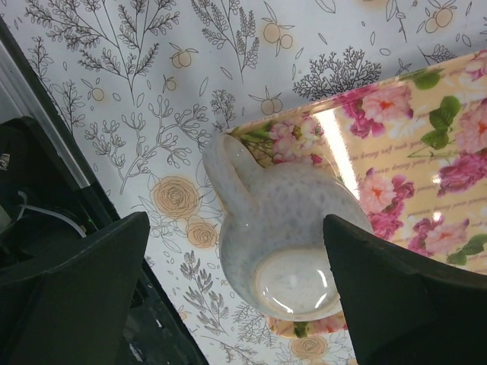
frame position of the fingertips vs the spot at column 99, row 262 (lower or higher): higher
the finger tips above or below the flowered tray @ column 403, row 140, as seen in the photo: below
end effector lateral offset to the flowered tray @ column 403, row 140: right: 12 centimetres
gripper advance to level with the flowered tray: 8 centimetres
